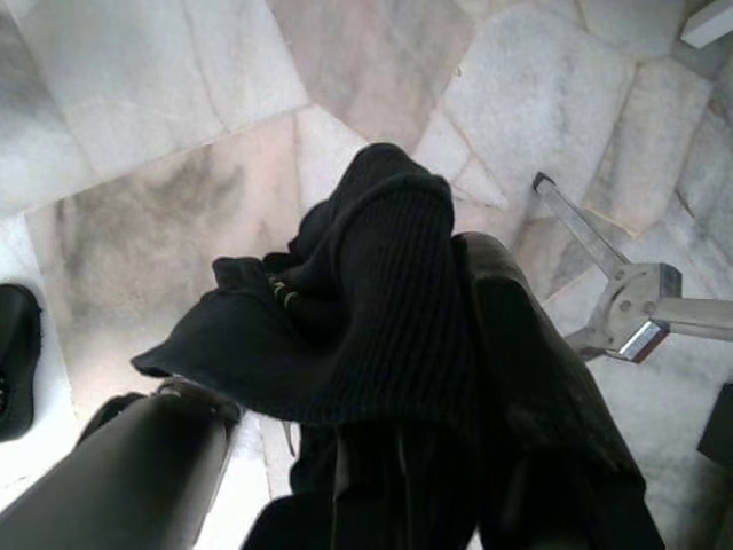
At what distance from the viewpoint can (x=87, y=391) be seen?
597mm

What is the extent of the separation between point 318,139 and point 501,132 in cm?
26.9

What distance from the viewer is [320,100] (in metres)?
0.637

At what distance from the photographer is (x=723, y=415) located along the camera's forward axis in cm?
74.1

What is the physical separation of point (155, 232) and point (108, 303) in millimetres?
110

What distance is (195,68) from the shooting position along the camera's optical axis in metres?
0.614

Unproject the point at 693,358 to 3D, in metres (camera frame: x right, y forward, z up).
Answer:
(0.538, 0.752, -0.149)

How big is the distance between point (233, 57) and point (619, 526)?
0.674 m

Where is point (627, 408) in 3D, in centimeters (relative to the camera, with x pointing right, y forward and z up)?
(41.8, 73.3, -22.5)

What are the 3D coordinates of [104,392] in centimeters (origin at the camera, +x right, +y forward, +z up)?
(-34.0, 60.0, -16.3)

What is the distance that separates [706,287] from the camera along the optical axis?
29.66 inches

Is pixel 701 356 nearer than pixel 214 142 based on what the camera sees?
No

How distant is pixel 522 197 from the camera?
0.690 metres

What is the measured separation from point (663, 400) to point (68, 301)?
897 mm

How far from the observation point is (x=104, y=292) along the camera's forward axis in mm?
600

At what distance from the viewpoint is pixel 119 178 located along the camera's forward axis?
602 mm

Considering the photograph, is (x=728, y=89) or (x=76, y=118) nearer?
(x=76, y=118)

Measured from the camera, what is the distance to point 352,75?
642mm

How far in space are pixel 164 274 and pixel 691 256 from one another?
0.810 m

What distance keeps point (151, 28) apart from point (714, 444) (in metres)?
1.041
